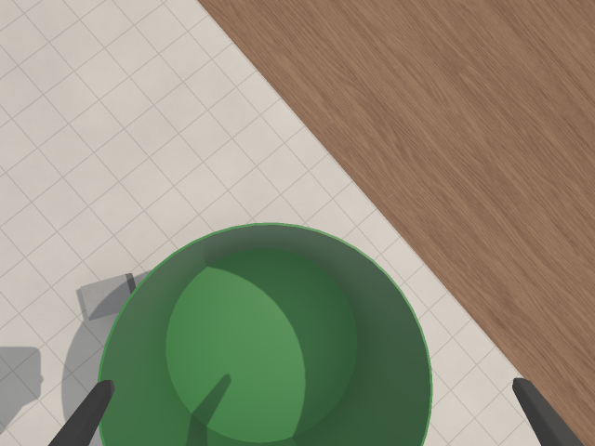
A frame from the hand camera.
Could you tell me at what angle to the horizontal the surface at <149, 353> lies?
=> about 83°
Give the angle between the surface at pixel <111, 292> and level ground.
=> about 0°
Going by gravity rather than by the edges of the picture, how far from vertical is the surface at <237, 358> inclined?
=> about 90°
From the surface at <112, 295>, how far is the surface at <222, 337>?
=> about 0.070 m
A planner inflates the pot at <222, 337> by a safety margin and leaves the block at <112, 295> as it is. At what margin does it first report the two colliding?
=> about 0.016 m
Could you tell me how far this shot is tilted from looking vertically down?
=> about 7°
